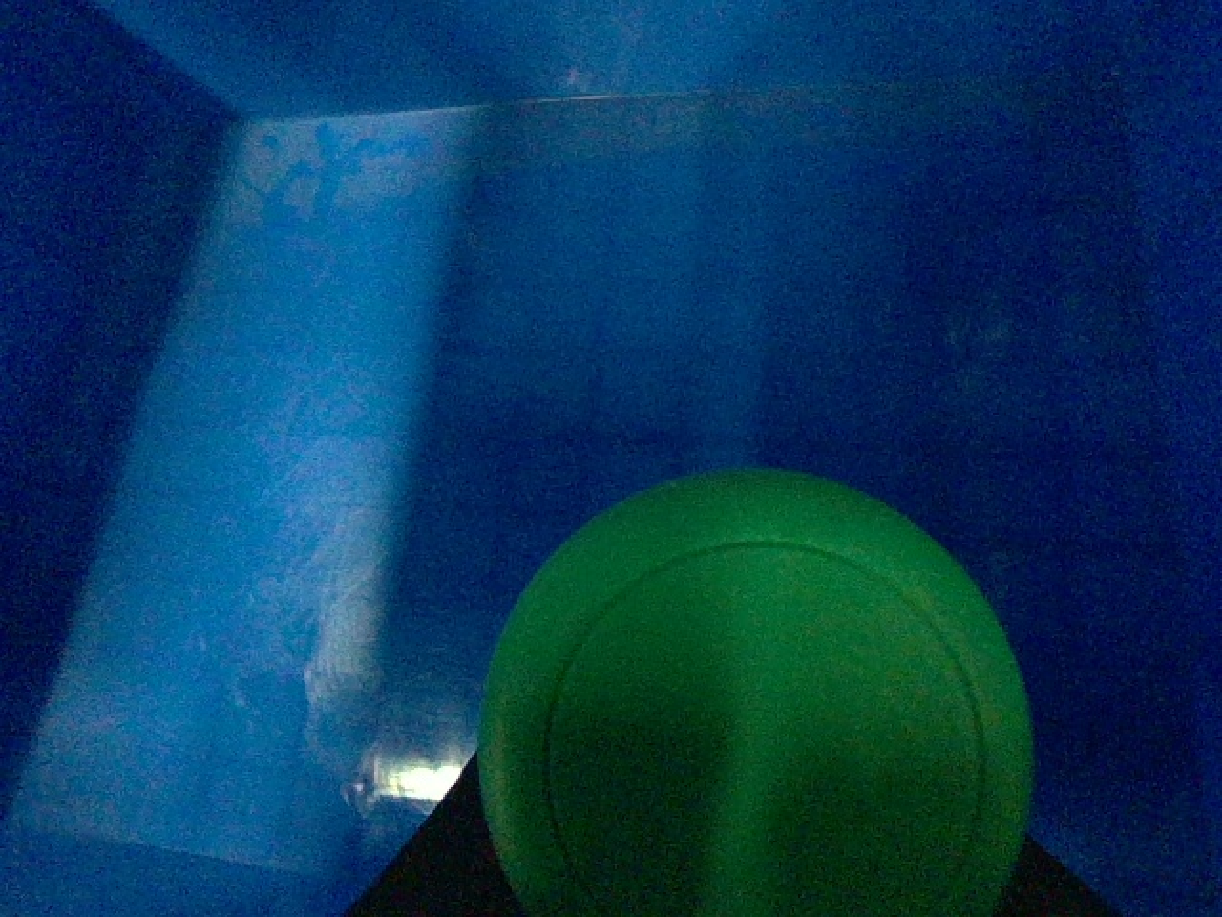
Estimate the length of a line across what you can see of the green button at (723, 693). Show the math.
Real size ≈ 4.6 cm
Edges: (485, 693), (1024, 693)
Apparent size = 1024 − 485 = 539 px
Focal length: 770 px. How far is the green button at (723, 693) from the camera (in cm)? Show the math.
Distance = focal length × real size / apparent size = 770 × 4.6 / 539 = 6.6 cm
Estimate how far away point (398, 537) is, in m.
0.272
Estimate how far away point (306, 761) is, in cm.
25.9
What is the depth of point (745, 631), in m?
0.064
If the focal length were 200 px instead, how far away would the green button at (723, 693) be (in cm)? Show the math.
Distance = focal length × real size / apparent size = 200 × 4.6 / 539 = 1.7 cm
